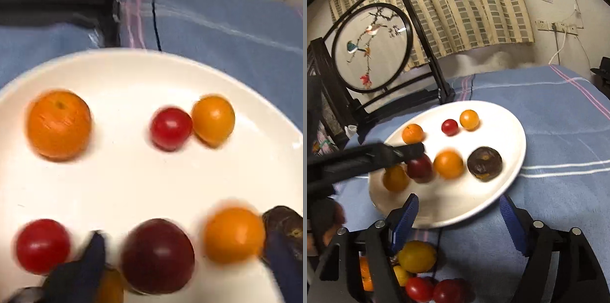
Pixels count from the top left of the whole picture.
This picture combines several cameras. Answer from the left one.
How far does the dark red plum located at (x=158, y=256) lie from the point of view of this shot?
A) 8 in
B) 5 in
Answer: B)
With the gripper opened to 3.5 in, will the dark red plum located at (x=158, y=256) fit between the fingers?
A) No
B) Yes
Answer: B)
